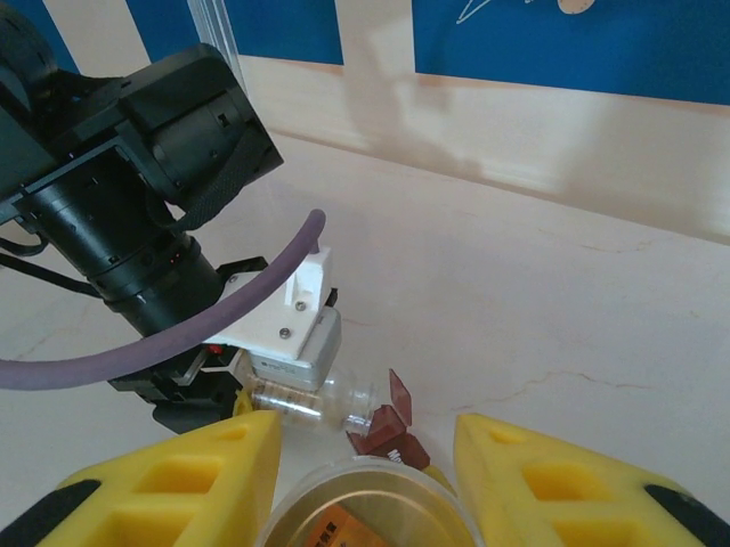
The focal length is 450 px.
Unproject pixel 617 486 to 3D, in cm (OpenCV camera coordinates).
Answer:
(3.6, 3.0, 6.3)

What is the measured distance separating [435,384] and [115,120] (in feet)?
0.932

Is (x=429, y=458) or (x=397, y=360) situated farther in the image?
(x=397, y=360)

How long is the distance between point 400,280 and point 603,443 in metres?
0.231

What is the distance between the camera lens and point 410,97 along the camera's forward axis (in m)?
0.608

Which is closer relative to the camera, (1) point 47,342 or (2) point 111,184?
(2) point 111,184

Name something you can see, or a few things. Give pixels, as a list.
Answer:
- round clear vial [365, 507]

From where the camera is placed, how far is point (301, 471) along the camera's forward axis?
32.0 centimetres

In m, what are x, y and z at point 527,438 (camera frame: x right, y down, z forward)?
(0.029, 0.029, 0.078)

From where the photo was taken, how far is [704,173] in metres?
0.438

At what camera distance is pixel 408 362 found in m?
0.384

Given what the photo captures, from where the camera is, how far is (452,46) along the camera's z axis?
52.8cm

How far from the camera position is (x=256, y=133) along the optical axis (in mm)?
219

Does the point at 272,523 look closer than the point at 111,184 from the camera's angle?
Yes

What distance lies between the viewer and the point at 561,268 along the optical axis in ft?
1.468

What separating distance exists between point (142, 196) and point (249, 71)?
65.8 cm

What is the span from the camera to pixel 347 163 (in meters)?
0.689

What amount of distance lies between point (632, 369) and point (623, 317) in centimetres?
5.8
